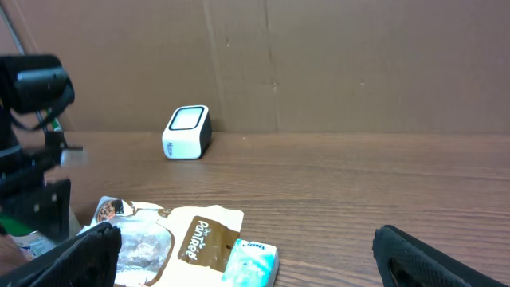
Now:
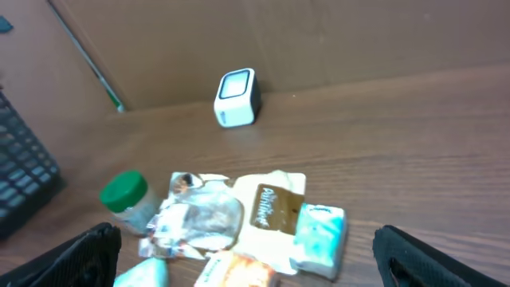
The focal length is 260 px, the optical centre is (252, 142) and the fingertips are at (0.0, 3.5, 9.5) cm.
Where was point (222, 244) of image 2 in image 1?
[143, 280]
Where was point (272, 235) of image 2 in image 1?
[200, 271]
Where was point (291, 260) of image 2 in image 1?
out of view
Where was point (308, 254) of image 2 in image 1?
out of view
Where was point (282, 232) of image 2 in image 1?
[211, 268]
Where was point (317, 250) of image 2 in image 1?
[245, 286]
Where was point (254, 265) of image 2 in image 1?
out of view
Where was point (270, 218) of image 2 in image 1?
[201, 253]
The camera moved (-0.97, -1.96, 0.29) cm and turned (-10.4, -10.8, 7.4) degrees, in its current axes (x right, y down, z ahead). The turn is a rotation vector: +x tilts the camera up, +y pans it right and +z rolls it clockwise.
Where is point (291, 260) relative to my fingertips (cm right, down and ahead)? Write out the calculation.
Same point in image 1: out of view, so can't triangulate
Estimated depth ≈ 27.9 cm
Right of the camera = (x - centre x) × depth / focal length = (291 - 252) × 27.9 / 260 = 4.2 cm
Down from the camera = (y - centre y) × depth / focal length = (260 - 142) × 27.9 / 260 = 12.7 cm
Offset = (right, down, depth) - fingertips = (4.2, 12.7, 27.9) - (0.0, 3.5, 9.5) = (4.2, 9.2, 18.4) cm
Between the fingers? no
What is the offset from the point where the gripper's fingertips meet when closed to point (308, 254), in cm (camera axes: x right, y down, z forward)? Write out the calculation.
Same point in image 1: out of view, so can't triangulate
Estimated depth ≈ 26.3 cm
Right of the camera ≈ 5.7 cm
Down from the camera ≈ 11.5 cm
Offset = (right, down, depth) - fingertips = (5.7, 11.5, 26.3) - (0.0, 3.5, 9.5) = (5.7, 8.0, 16.8) cm
Between the fingers? no
